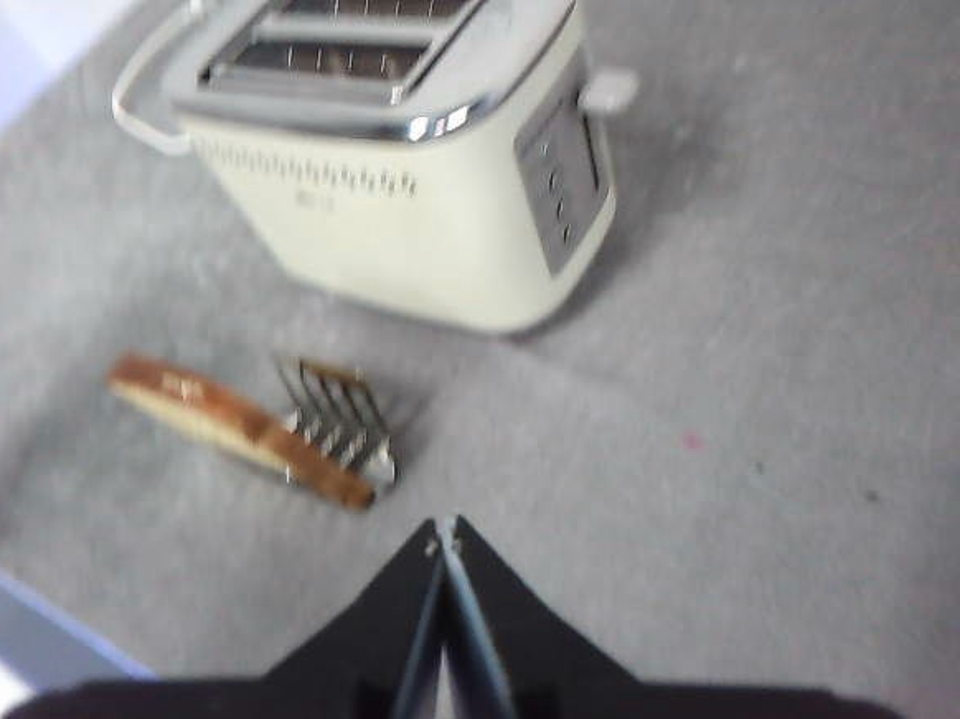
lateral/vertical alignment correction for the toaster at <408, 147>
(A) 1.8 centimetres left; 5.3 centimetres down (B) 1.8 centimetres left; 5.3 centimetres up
(B)
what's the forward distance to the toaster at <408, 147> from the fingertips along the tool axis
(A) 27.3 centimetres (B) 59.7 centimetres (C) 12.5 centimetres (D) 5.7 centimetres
(A)
